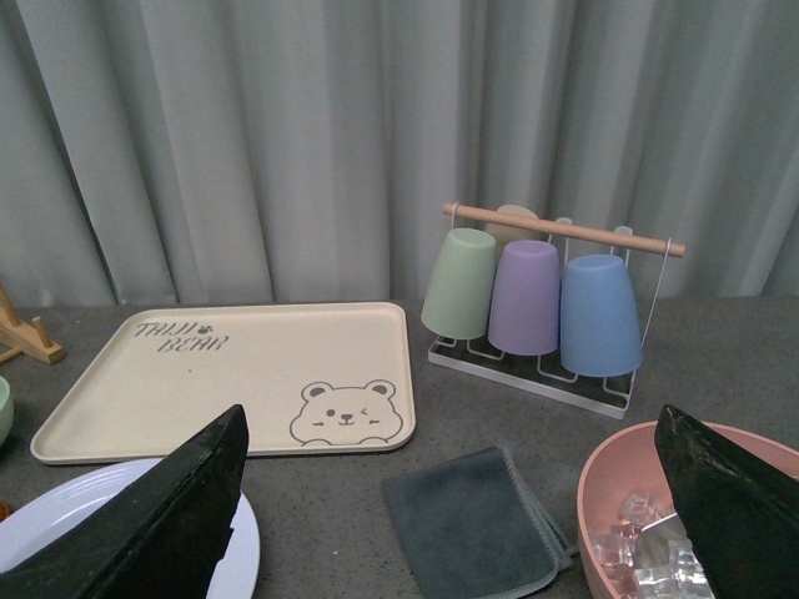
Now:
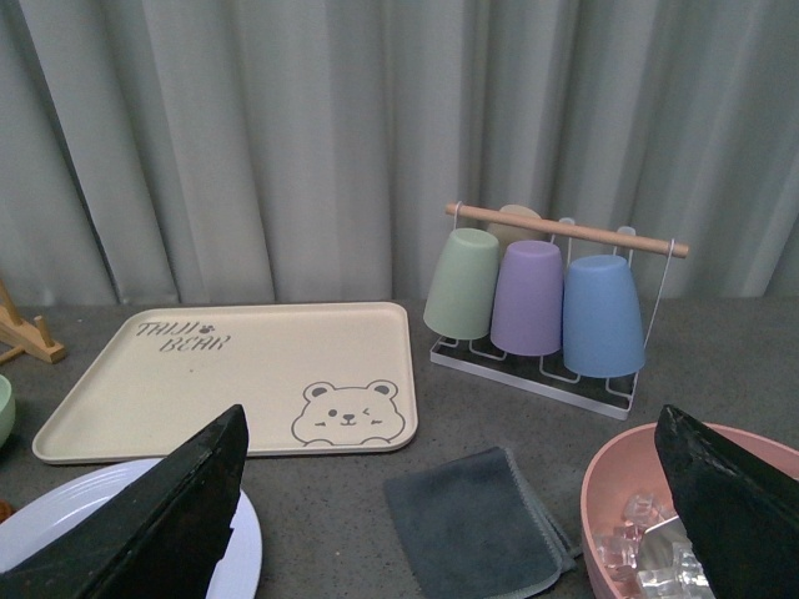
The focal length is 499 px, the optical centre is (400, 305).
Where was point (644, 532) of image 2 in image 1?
[641, 530]
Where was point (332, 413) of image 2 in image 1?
[330, 413]
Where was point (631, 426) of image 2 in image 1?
[628, 424]
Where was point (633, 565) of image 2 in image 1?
[630, 564]
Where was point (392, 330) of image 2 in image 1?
[390, 330]
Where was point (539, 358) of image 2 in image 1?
[537, 358]
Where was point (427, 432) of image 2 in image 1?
[425, 431]
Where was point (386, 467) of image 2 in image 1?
[384, 466]
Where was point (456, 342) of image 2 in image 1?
[454, 342]
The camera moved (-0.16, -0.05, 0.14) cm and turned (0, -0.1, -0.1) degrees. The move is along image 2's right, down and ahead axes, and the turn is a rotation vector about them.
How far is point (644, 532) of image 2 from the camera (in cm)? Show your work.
Match in image 1: (641, 530)
Lens distortion: small
Corrected for the turn = (641, 530) rotated by (0, 0.1, 0.1) degrees = (642, 531)
Disparity in x = 642 − 644 = -2 px, too small to triangulate
Depth by eye ≈ 34.7 cm
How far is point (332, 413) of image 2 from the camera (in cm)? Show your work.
Match in image 1: (330, 413)
Lens distortion: small
Corrected for the turn = (330, 413) rotated by (0, 0.1, 0.1) degrees = (331, 413)
Disparity in x = 331 − 332 = -1 px, too small to triangulate
Depth by eye ≈ 53.1 cm
